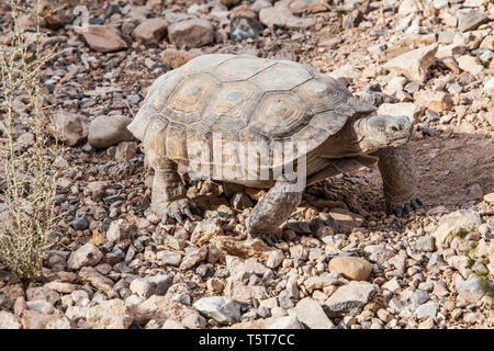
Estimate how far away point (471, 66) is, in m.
6.418
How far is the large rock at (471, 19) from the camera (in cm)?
693.8
